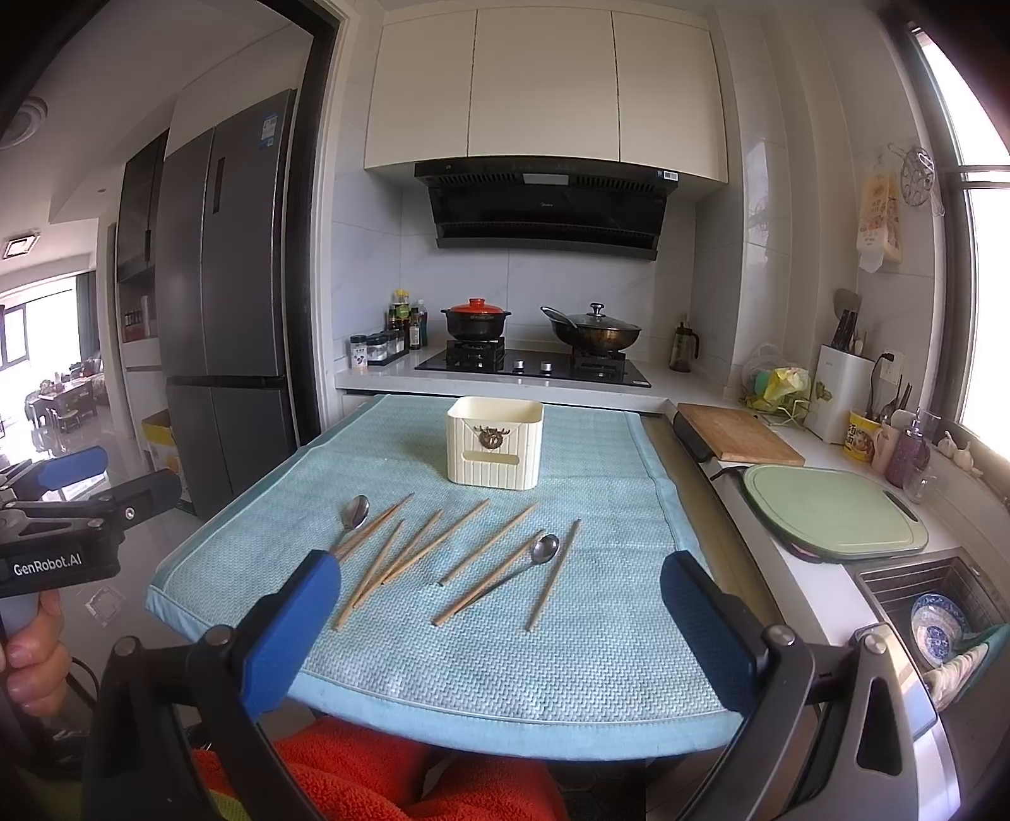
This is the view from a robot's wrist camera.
Splitting the image down the middle, would the left piece hold more or less of the wooden board at pixel (x=738, y=437) than the right piece? -> less
If you faced the camera, which of your ears, left or right, would be farther from the green cutting board at pixel (x=801, y=500)? -> right
